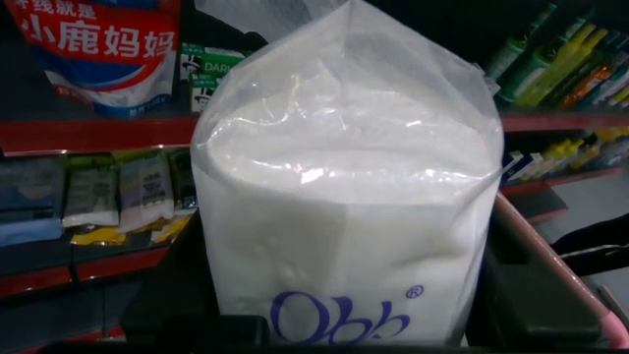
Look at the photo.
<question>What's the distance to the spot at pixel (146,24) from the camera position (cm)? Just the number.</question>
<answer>31.9</answer>
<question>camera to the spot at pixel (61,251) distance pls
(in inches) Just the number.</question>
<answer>25.3</answer>
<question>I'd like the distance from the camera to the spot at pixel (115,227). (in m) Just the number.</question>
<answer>0.675</answer>
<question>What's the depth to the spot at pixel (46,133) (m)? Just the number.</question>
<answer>0.357</answer>
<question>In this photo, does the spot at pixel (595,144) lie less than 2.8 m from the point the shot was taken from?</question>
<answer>Yes.</answer>
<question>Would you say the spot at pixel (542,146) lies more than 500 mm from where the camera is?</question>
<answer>Yes.</answer>
